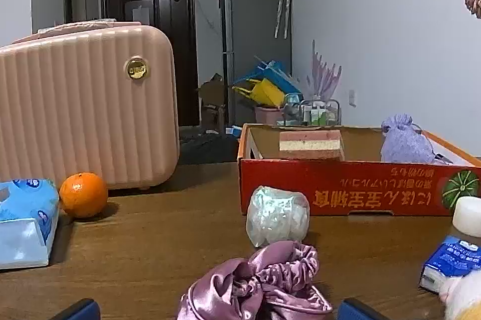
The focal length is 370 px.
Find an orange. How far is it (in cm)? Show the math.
Pixel: (84, 193)
Opposite edges: (78, 173), (89, 217)
Span in the image = sqrt((89 - 78)^2 + (217 - 173)^2) = 45 px
Actual span: about 5.7 cm
Depth = focal length * actual span / span in the image = 370 * 5.7 / 45 = 46.9 cm
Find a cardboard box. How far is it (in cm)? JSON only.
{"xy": [356, 184], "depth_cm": 41.8}
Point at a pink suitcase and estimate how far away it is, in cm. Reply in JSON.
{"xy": [65, 101], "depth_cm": 45.9}
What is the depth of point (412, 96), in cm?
130.8
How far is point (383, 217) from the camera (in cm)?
43.1
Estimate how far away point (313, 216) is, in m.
0.438
